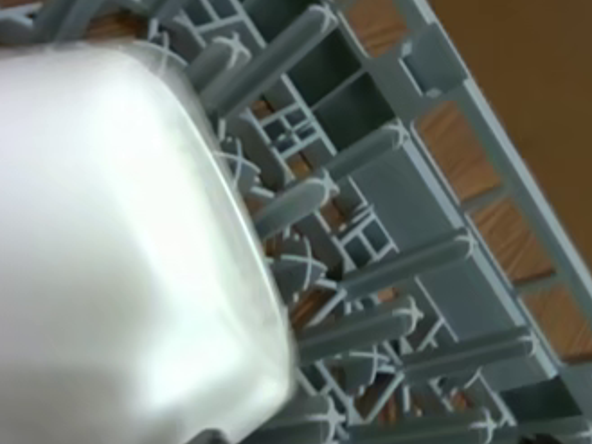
<question>Estimate depth: the grey dish rack at x=396, y=324. (in m) Leave out the unit.</question>
<answer>0.203</answer>
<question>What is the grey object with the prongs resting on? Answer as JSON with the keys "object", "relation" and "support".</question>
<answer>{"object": "grey object with prongs", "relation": "on", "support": "brown wooden surface"}</answer>
<question>Depth to the spot at x=54, y=270, please. (in m) Leave out the unit.</question>
<answer>0.109</answer>
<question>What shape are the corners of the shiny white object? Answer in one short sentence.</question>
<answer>Its corners are smoothly rounded.</answer>
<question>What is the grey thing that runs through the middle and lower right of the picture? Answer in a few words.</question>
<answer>A plastic dish rack</answer>
